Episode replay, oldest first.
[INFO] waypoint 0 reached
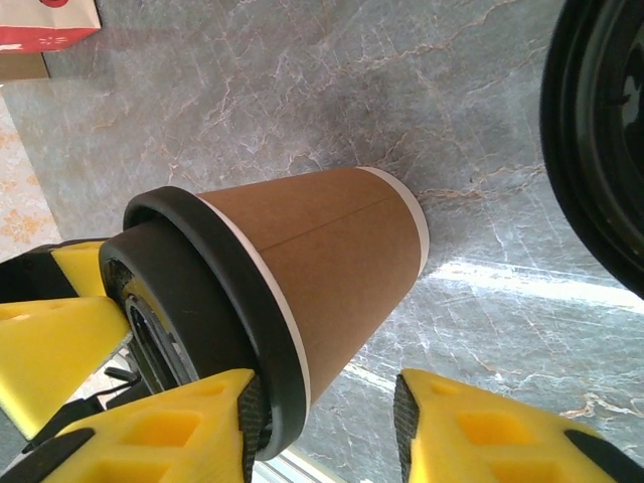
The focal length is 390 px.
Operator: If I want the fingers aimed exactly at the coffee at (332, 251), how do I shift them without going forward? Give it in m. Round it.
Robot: 0.00 m right and 0.02 m up should do it.
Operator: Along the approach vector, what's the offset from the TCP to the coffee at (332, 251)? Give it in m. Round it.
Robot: Roughly 0.03 m.
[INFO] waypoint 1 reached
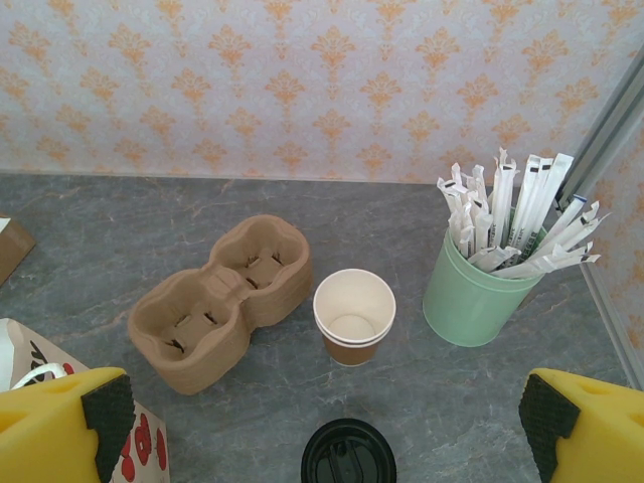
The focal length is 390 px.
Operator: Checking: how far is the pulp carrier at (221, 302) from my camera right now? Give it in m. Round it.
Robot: The camera is 0.43 m from the pulp carrier at (221, 302).
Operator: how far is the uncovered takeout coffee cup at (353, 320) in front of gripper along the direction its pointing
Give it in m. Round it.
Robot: 0.34 m from the fingertips.
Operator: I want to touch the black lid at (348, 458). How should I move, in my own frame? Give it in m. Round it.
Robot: 0.02 m right, 0.29 m down and 0.18 m forward to reach the black lid at (348, 458).
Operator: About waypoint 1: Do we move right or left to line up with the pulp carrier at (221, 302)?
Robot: From what I can see, left.
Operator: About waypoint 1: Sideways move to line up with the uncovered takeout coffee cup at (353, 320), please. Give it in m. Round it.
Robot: Something like 0.03 m right.
